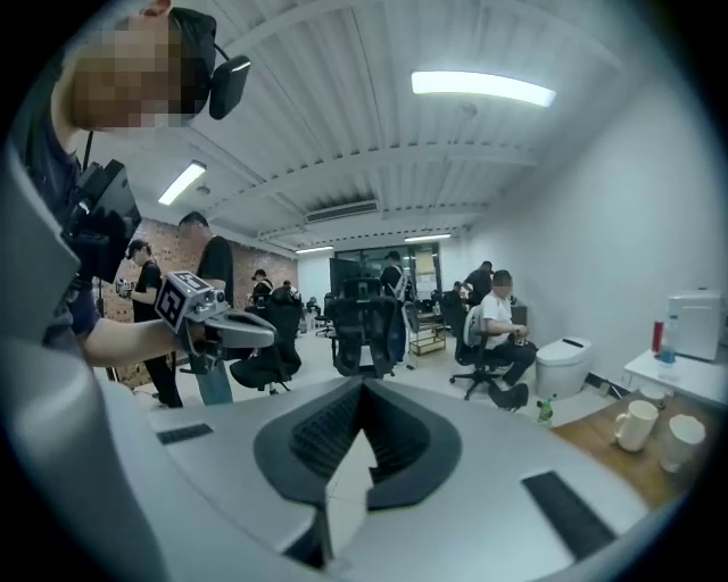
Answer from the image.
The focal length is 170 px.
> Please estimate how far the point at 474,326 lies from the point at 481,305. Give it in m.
The point at 481,305 lies at a distance from the point at 474,326 of about 0.25 m.
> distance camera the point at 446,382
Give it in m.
The distance from the camera to the point at 446,382 is 1.79 m.
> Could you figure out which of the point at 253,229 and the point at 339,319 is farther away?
In terms of distance to the camera, between the point at 253,229 and the point at 339,319 the larger belongs to the point at 253,229.
